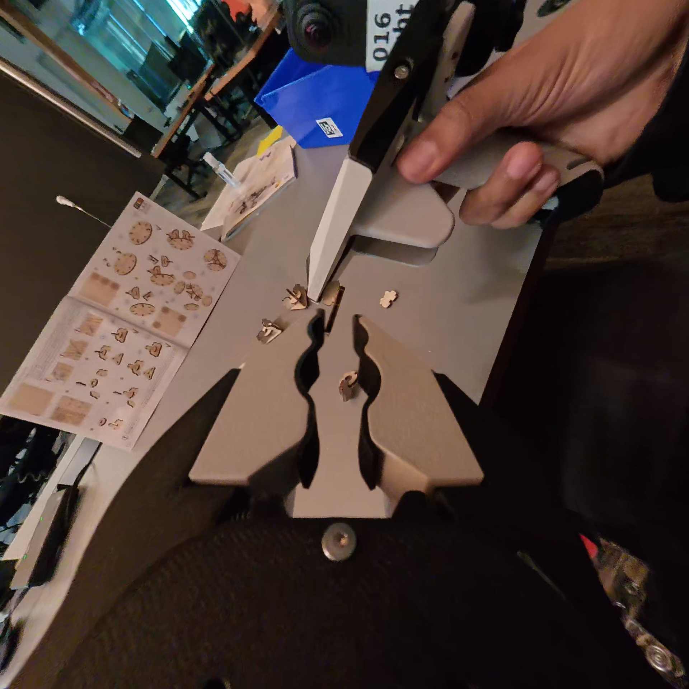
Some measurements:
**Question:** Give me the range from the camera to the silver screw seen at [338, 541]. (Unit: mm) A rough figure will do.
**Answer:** 52

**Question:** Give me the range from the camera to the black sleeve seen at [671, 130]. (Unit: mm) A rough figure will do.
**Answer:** 128

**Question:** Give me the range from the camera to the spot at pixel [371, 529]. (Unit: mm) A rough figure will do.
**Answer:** 52

